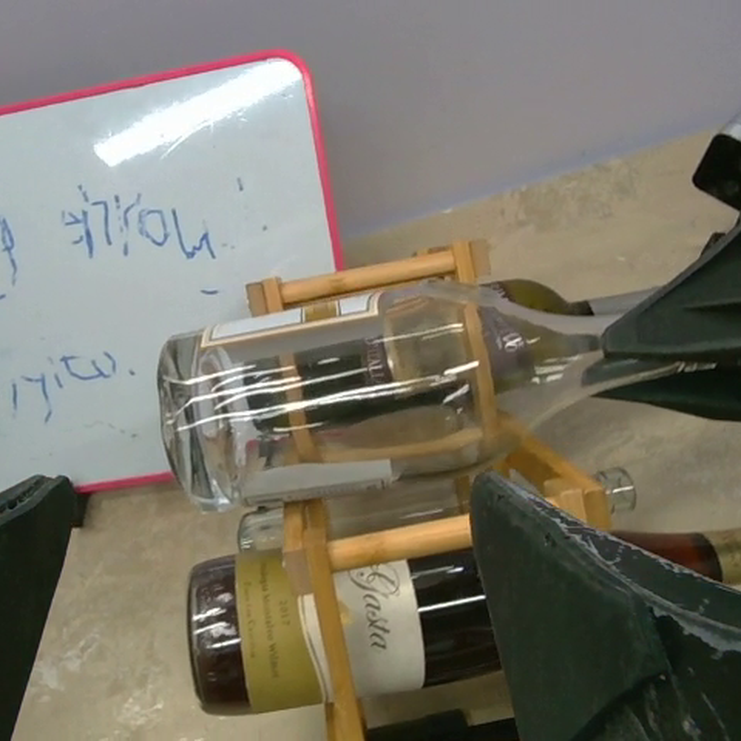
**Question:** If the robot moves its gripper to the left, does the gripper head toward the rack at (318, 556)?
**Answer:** No.

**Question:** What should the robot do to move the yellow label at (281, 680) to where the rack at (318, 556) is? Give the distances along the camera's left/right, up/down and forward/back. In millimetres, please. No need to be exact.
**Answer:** 16 right, 64 up, 33 back

